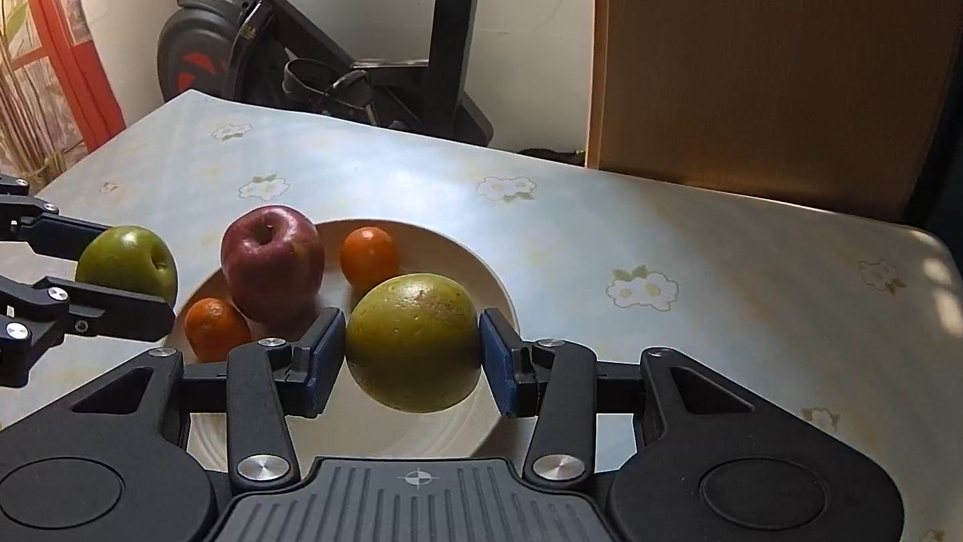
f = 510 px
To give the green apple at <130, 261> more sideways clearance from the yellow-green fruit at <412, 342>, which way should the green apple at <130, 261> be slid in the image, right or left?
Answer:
left
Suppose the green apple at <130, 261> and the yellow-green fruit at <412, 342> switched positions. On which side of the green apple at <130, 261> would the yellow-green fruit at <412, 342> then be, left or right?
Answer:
left
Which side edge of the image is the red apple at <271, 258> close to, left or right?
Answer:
left
